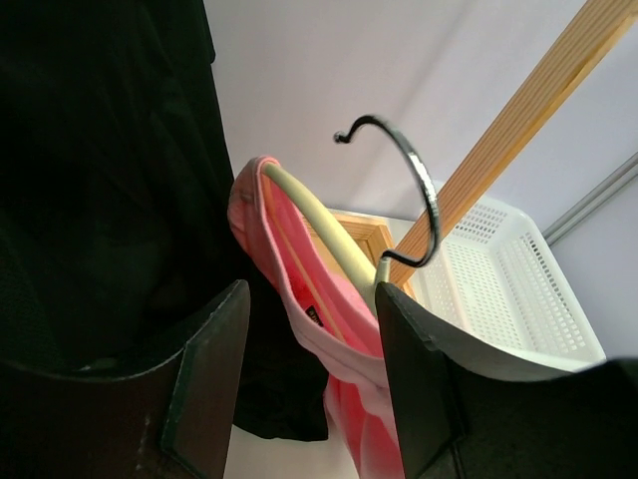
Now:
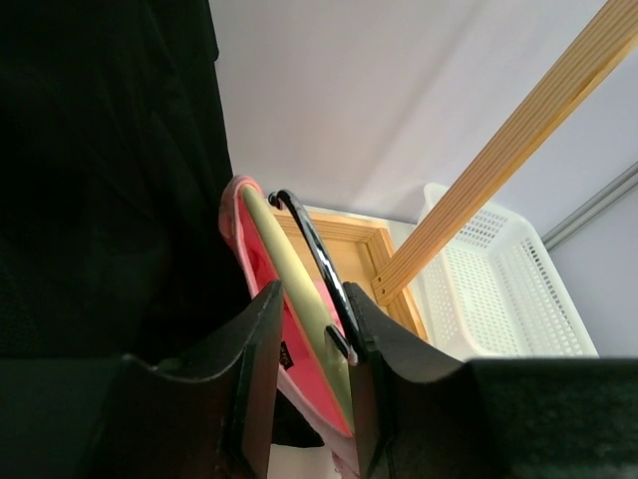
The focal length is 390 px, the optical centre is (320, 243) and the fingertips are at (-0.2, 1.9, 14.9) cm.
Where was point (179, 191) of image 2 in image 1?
[180, 188]
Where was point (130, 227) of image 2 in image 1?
[130, 220]
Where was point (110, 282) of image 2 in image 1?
[110, 272]
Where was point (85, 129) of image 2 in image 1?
[84, 125]
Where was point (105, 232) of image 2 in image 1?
[106, 224]
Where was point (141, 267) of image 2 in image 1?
[141, 259]
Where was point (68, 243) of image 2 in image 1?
[69, 234]
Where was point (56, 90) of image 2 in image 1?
[53, 87]
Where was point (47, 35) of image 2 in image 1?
[42, 34]
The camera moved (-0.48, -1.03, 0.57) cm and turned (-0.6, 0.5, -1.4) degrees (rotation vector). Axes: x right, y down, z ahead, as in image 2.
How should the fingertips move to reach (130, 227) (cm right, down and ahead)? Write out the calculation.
Match in image 1: (130, 220)
Lens distortion: small
With the camera's turn undone = (130, 220) rotated by (0.6, -0.5, 1.4) degrees = (126, 211)
Disparity in y = 211 − 227 = -16 px
Pixels from centre = 211 − 243 = -32 px
Depth = (focal length × move down − pixels from centre × move ahead) ÷ disparity = (390 × (-1.03) − (-32) × 0.57) ÷ (-16) = (-401.7 − (-18.24)) ÷ (-16) = -383.46 ÷ (-16) = 24.0 cm
Right of the camera = (x − centre x) × depth ÷ focal length = (130 − 320) × 24.0 ÷ 390 = -11.7 cm
Down from the camera = (y − centre y) × depth ÷ focal length = (227 − 243) × 24.0 ÷ 390 = -1.0 cm
From the fingertips = (right, down, depth) − fingertips = (-11.7, -1.0, 24.0) − (-0.2, 1.9, 14.9) = (-11.5, -2.9, 9.1) cm
Would closing now pinch that exact spot? no
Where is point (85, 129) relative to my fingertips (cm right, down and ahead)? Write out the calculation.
Match in image 1: (84, 125)
Lens distortion: small
With the camera's turn undone = (84, 125) rotated by (0.6, -0.5, 1.4) degrees = (82, 114)
Disparity in y = 114 − 129 = -15 px
Pixels from centre = 114 − 243 = -129 px
Depth = (focal length × move down − pixels from centre × move ahead) ÷ disparity = (390 × (-1.03) − (-129) × 0.57) ÷ (-15) = (-401.7 − (-73.53)) ÷ (-15) = -328.17 ÷ (-15) = 21.9 cm
Right of the camera ≈ -13.4 cm
Down from the camera ≈ -6.5 cm
From the fingertips = (right, down, depth) − fingertips = (-13.4, -6.5, 21.9) − (-0.2, 1.9, 14.9) = (-13.2, -8.4, 7.0) cm
Would closing now pinch that exact spot? no
